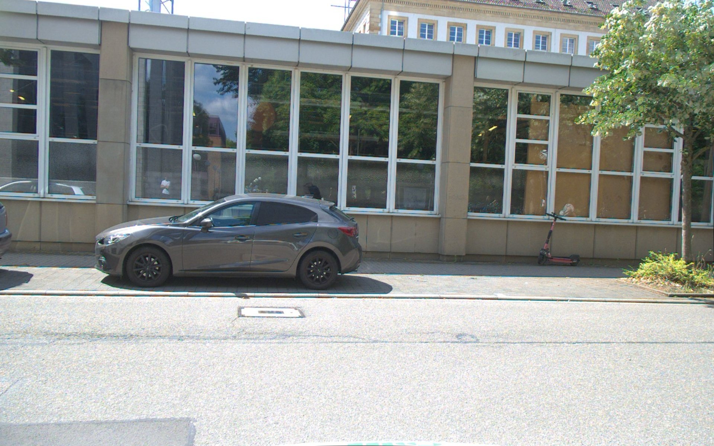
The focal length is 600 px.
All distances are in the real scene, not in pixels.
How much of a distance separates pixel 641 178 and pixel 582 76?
10.3ft

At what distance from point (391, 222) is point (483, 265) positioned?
2.31m

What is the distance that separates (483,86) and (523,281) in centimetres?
510

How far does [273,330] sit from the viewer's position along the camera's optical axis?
273 inches

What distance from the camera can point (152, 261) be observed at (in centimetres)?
940

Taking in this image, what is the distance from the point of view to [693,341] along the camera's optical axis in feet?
23.7

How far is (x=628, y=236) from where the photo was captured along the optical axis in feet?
50.2

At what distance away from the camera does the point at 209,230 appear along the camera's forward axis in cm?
955

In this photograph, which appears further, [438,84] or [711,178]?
[711,178]

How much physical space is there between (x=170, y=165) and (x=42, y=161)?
8.61 feet

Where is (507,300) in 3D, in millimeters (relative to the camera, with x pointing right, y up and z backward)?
(2338, -1255, -9713)

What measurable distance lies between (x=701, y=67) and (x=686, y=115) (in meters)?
1.44

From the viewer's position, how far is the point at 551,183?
15.0 meters

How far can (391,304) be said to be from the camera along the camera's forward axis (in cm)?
893

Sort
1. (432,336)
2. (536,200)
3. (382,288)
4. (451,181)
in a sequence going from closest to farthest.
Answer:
(432,336), (382,288), (451,181), (536,200)

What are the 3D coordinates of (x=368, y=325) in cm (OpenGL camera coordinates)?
(7, -123, -731)

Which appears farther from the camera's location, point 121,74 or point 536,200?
point 536,200

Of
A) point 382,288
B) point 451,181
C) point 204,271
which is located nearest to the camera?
point 204,271

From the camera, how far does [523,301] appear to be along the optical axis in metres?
9.82

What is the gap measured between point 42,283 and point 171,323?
363 cm

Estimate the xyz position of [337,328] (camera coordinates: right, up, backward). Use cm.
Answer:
(-30, -123, -709)

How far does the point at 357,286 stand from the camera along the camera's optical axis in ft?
33.6
